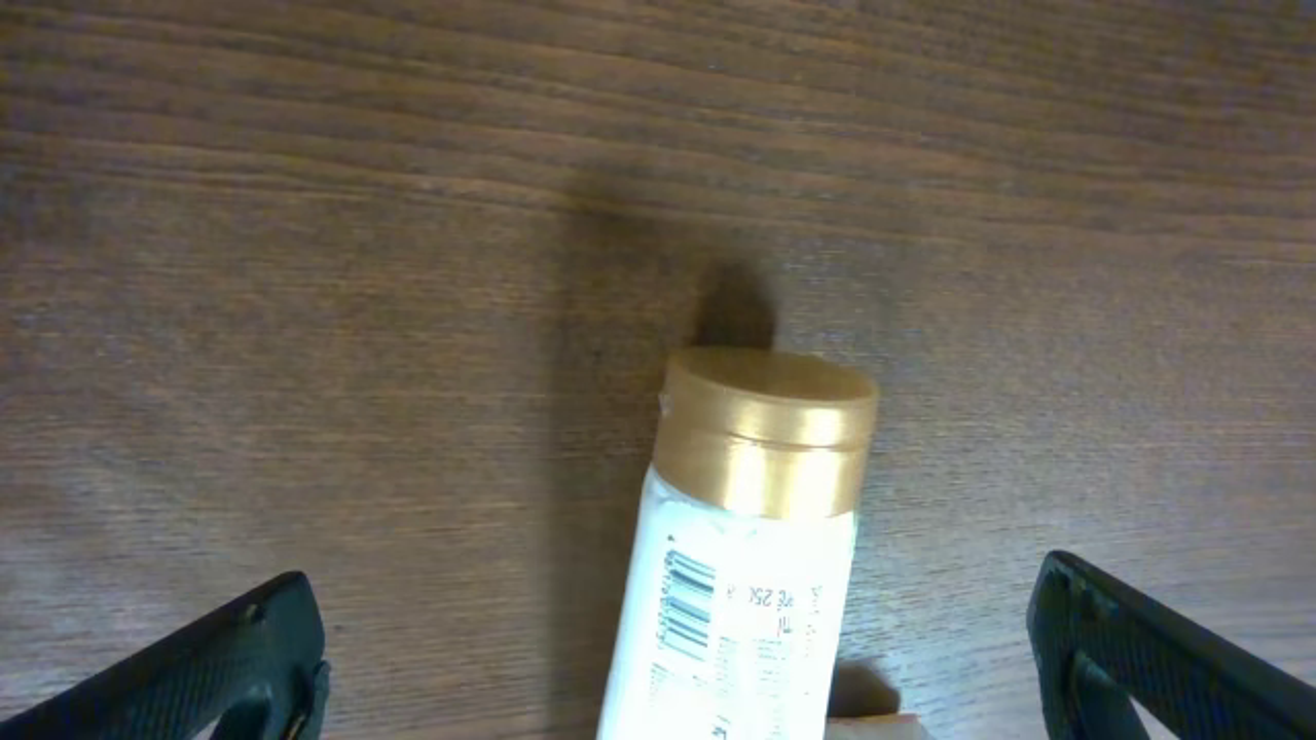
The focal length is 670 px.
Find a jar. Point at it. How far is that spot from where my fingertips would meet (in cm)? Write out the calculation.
Where the fingertips would meet: pixel (654, 607), depth: about 9.5 cm
Jar: pixel (728, 636), depth: about 14.4 cm
Ahead = object depth - fingertip depth = 14.4 - 9.5 = 4.9 cm
Right of the fingertips: about 1.6 cm
Down from the fingertips: about 2.4 cm
Distance = sqrt(ahead^2 + right^2 + down^2) = sqrt(4.9^2 + 1.6^2 + 2.4^2) = 5.7 cm
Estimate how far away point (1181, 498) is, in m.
0.229
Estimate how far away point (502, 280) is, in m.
0.158
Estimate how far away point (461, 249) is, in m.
0.154
